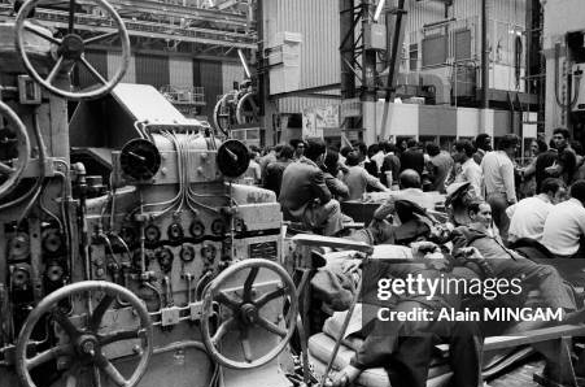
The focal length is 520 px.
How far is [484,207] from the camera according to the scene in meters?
3.58

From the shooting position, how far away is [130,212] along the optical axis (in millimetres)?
2154

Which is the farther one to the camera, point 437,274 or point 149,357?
point 437,274

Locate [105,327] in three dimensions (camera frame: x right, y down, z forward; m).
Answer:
(-0.76, 0.55, 2.09)

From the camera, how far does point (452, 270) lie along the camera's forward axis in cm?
327

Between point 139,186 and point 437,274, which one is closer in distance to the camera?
point 139,186

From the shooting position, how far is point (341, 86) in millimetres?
9967

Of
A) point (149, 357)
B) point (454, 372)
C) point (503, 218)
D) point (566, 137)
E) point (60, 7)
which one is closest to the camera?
point (149, 357)

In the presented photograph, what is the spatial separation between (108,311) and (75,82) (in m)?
1.37

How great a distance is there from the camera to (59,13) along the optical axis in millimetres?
11318

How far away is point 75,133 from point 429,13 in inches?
679

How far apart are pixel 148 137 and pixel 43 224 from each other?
0.59 m

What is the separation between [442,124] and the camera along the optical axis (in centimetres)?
1121

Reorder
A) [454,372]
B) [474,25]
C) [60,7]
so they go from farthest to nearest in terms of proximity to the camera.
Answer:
[474,25] > [60,7] > [454,372]

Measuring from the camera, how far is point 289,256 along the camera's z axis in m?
2.92

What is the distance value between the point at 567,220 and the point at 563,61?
17.0 feet

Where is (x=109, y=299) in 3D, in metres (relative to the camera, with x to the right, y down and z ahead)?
(-0.68, 0.39, 1.91)

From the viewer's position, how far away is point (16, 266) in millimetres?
1891

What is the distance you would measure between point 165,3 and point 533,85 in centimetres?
1083

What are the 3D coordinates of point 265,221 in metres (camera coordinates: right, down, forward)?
(-0.13, 0.14, 2.54)

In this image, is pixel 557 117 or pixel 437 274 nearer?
pixel 437 274

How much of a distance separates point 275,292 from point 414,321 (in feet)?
3.47

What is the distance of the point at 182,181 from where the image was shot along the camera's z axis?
7.46ft
